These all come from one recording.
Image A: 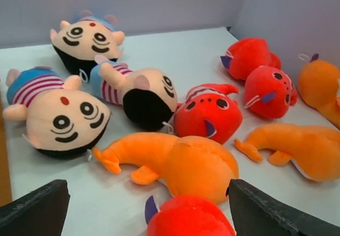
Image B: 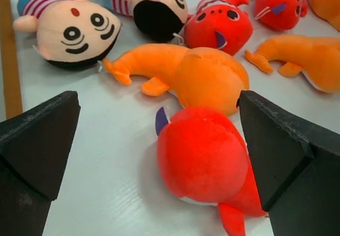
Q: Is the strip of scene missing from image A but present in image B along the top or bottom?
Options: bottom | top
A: bottom
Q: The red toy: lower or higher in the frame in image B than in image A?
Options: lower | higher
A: higher
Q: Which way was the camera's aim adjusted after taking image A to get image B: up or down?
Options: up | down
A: down
